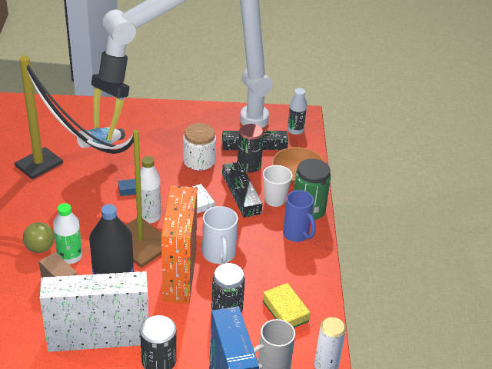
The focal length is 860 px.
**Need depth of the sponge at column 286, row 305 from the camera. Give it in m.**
1.92

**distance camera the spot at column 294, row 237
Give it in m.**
2.11

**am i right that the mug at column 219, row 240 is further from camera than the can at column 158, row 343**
Yes.

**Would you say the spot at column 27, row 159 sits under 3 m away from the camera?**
Yes.

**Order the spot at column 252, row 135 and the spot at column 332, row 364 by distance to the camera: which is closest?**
spot at column 332, row 364

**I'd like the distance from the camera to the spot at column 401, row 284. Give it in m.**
2.91

